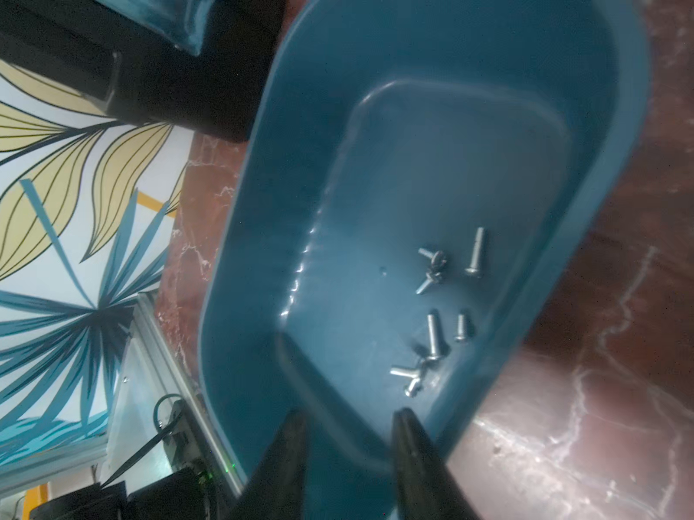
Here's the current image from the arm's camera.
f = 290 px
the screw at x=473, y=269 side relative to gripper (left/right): Right.
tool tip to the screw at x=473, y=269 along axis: 0.067 metres.
